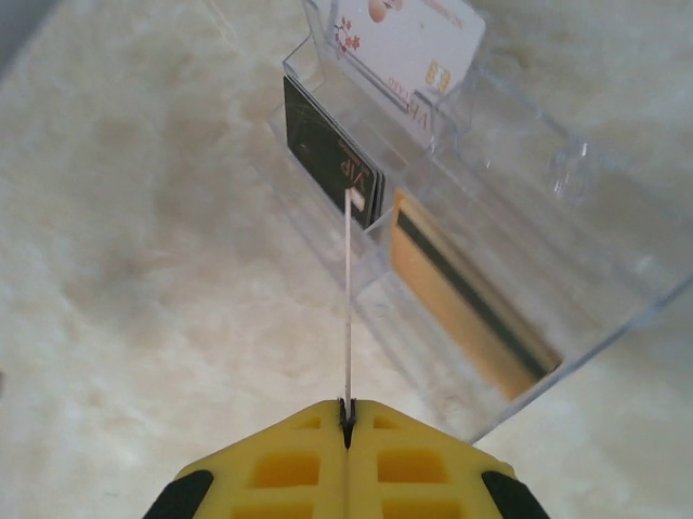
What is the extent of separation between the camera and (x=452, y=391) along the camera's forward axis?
0.215 m

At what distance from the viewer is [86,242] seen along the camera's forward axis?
0.336 metres

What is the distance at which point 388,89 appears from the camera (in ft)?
0.618

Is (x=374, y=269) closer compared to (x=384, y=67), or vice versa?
(x=384, y=67)

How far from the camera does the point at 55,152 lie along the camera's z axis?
388 mm

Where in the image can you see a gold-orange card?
(348, 303)

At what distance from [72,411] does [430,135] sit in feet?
0.953

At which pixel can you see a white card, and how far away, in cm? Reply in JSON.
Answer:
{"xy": [406, 43], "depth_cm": 17.4}

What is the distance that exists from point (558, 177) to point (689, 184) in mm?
60

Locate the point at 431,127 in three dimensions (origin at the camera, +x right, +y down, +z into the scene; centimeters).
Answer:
(3.5, -5.7, 17.7)

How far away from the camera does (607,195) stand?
0.727ft

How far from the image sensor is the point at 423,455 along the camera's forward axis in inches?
2.75

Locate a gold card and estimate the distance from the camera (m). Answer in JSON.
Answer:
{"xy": [466, 303], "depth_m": 0.166}

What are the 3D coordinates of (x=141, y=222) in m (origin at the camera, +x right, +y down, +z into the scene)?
(-0.157, -0.032, 0.324)

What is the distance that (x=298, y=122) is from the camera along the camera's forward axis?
0.228 m

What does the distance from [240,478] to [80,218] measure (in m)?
0.356

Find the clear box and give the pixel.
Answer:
(520, 249)

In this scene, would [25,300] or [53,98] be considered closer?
[25,300]

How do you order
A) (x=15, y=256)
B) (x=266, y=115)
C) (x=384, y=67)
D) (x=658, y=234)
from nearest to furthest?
(x=384, y=67), (x=658, y=234), (x=266, y=115), (x=15, y=256)

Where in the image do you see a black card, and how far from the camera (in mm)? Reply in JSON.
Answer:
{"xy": [325, 146], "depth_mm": 213}

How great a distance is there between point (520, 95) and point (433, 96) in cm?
11.4

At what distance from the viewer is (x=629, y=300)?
203 millimetres
